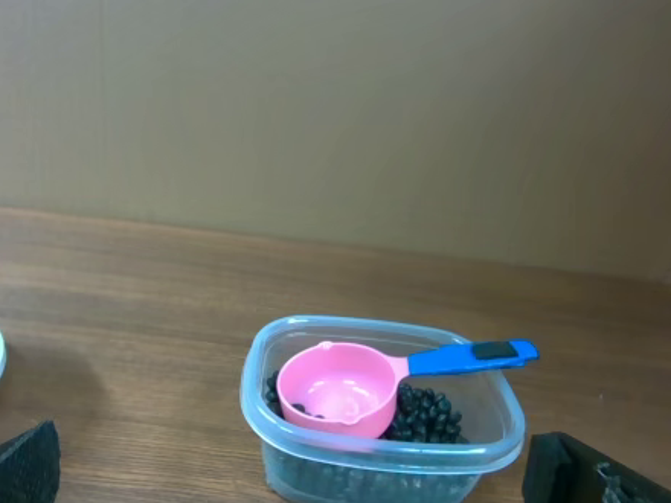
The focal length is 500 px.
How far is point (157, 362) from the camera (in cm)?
39.0
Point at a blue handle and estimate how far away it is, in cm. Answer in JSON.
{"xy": [476, 357], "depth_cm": 30.0}
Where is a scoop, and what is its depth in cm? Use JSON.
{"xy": [340, 378], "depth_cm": 32.9}
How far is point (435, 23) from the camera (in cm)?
52.2
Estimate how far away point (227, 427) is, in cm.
34.0
